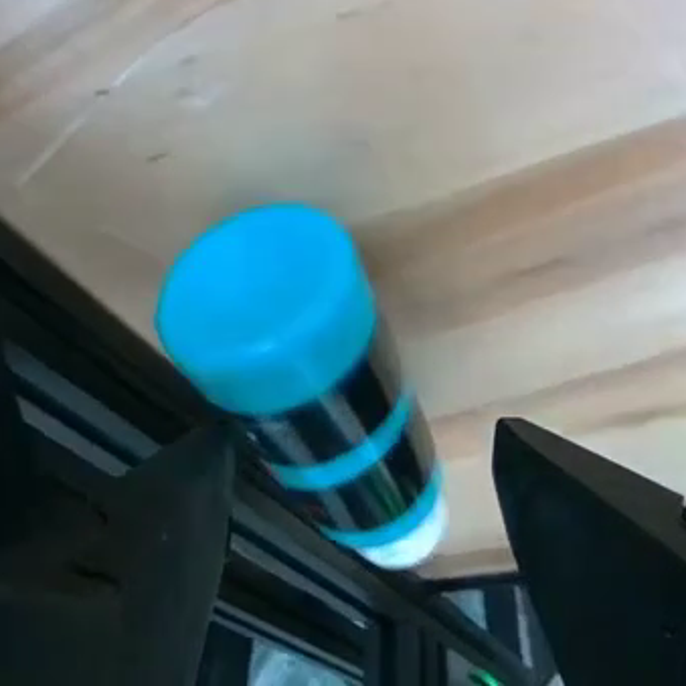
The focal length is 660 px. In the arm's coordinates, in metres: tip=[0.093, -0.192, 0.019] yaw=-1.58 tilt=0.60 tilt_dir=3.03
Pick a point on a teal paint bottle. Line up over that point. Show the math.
Teal paint bottle: pixel (300, 413)
Where the gripper would land: (369, 444)
Error right in the image ≈ -0.010 m
Error up in the image ≈ 0.016 m
Image right, in the arm's axes = (cos(yaw), sin(yaw)) = (cos(-1.58), sin(-1.58)) = (-0.009, -1.000)
Image up, in the arm's axes = (-sin(yaw), cos(yaw)) = (1.000, -0.009)
Move = error right × image right + error up × image up = -0.010 × (-0.009, -1.000) + 0.016 × (1.000, -0.009) = (0.016, 0.010) m
Goal = tip + move = (0.093, -0.192) + (0.016, 0.010) = (0.109, -0.182) m
Distance to move = √(0.016² + 0.010²) = 0.019 m
Lined up already (within 0.02 m)? 0.019 < 0.02, so yes
